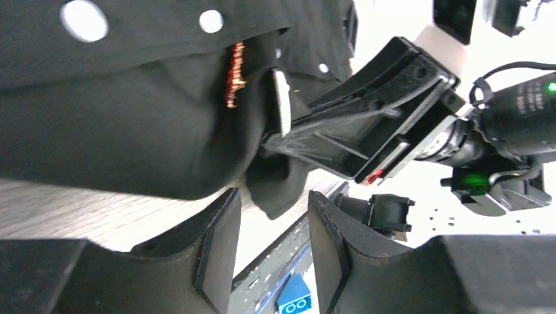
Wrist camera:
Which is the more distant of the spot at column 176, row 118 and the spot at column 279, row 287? The spot at column 279, row 287
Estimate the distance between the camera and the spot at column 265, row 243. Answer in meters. 0.332 m
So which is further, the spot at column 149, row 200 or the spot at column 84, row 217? The spot at column 149, row 200
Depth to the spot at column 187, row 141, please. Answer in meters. 0.162 m
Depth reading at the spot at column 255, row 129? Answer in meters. 0.186 m
